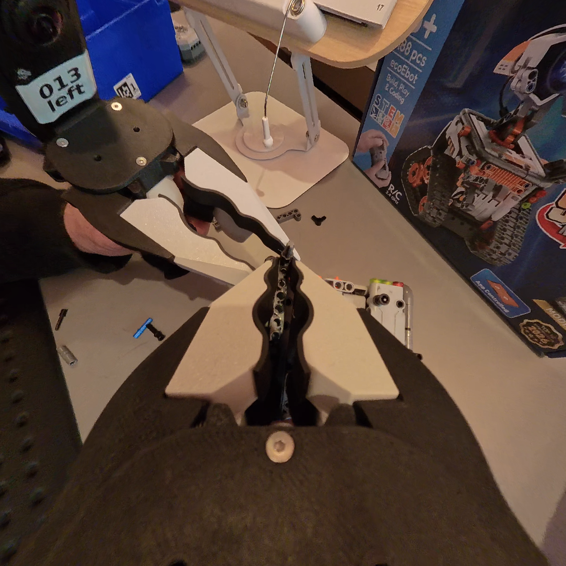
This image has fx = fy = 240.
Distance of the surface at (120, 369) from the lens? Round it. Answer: Around 0.24 meters
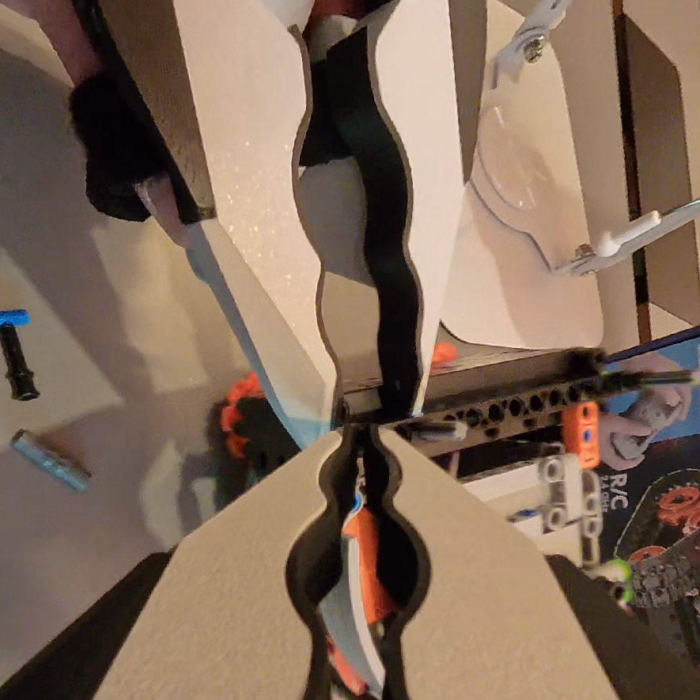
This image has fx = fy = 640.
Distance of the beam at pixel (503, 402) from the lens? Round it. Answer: Around 0.18 meters
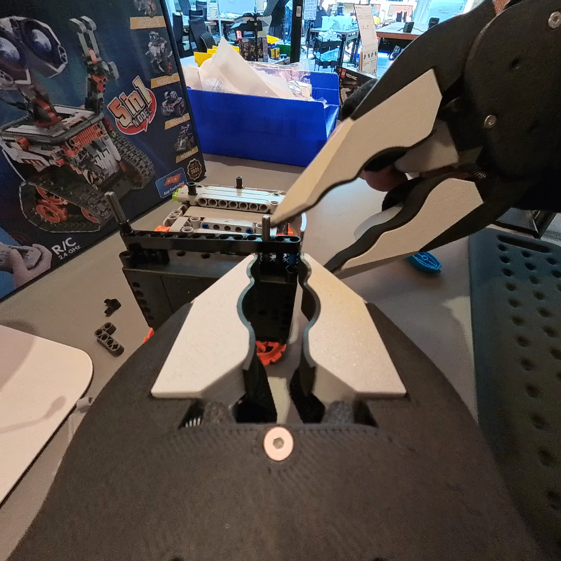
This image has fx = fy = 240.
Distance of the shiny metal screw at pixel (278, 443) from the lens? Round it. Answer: Around 0.05 meters
